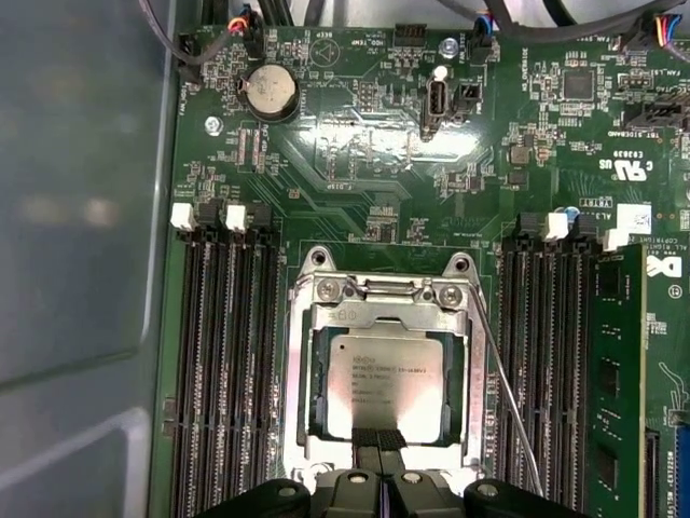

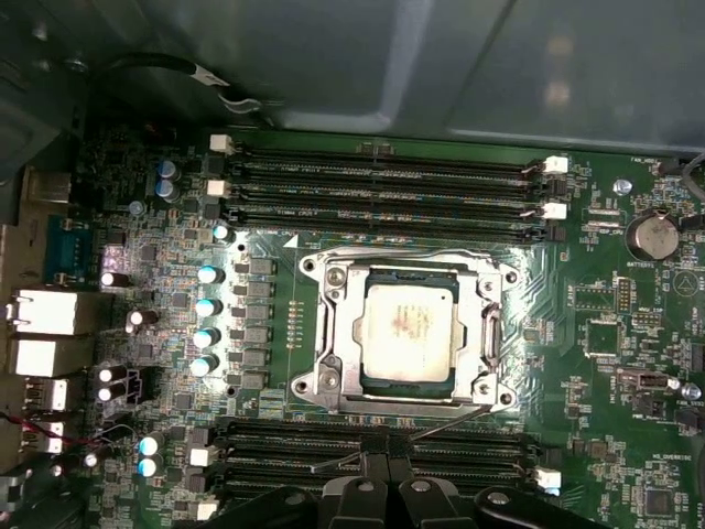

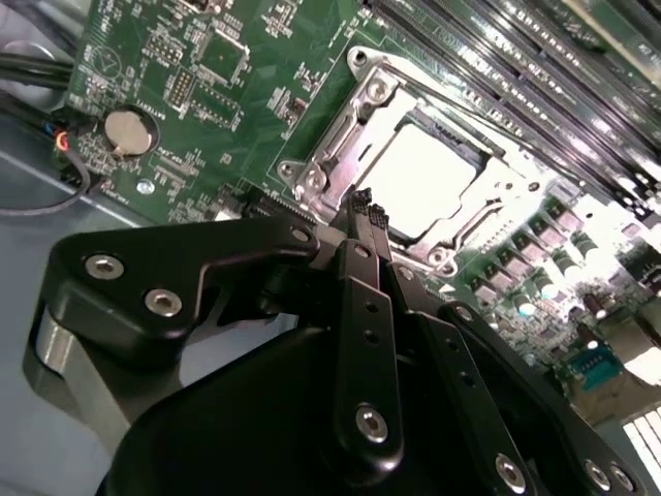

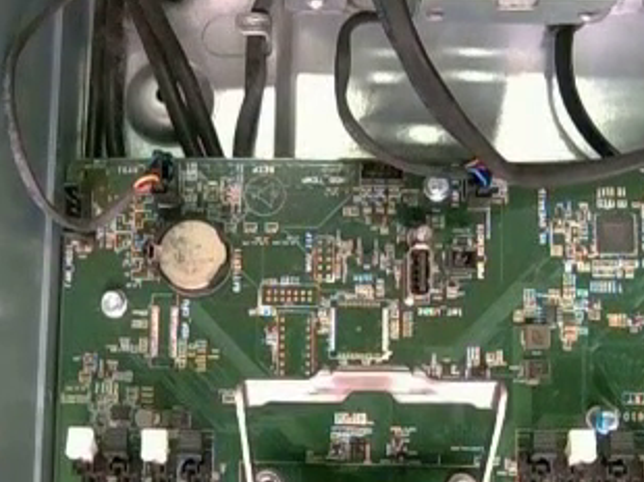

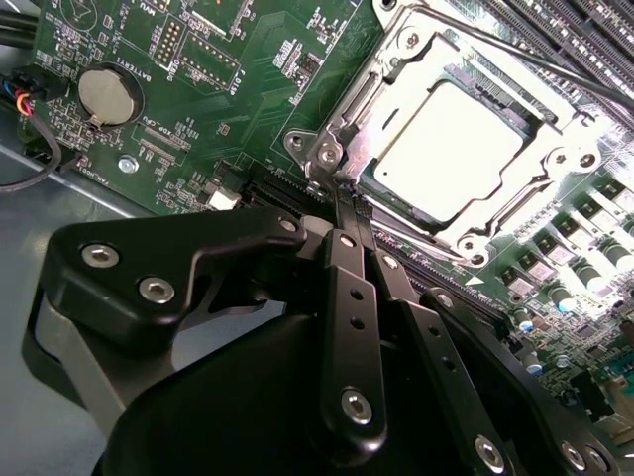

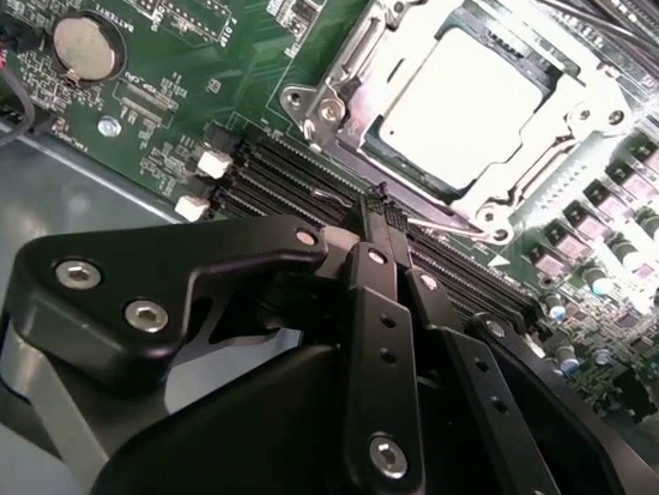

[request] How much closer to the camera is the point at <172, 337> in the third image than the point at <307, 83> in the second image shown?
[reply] 0.103 m
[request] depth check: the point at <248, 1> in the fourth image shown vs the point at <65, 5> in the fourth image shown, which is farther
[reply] the point at <248, 1> in the fourth image shown
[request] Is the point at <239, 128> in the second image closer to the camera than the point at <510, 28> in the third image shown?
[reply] no
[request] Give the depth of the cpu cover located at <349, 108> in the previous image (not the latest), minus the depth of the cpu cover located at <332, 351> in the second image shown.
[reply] -0.061 m
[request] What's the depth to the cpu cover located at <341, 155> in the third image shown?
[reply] 0.172 m
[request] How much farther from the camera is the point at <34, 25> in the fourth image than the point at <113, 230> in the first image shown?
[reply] 0.080 m
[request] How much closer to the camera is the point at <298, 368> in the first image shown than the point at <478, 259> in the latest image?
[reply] 0.026 m
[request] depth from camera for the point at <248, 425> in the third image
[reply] 0.063 m
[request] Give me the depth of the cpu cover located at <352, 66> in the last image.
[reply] 0.151 m
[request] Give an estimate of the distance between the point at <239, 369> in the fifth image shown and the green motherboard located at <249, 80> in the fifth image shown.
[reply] 0.105 m
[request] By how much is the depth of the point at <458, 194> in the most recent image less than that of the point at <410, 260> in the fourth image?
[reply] 0.057 m
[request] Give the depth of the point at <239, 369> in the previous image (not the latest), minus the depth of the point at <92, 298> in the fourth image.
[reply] -0.172 m
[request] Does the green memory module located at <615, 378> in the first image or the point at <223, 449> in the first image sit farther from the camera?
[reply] the point at <223, 449> in the first image
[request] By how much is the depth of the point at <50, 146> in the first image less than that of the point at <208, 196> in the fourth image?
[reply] 0.135 m
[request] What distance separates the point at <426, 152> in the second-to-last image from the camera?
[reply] 0.140 m
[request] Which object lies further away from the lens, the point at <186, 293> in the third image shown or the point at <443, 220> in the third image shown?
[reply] the point at <443, 220> in the third image shown
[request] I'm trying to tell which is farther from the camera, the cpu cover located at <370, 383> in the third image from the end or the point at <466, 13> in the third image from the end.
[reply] the cpu cover located at <370, 383> in the third image from the end
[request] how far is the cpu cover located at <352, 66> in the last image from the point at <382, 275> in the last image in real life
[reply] 0.074 m
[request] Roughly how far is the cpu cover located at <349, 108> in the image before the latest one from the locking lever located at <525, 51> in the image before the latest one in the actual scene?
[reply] 0.059 m
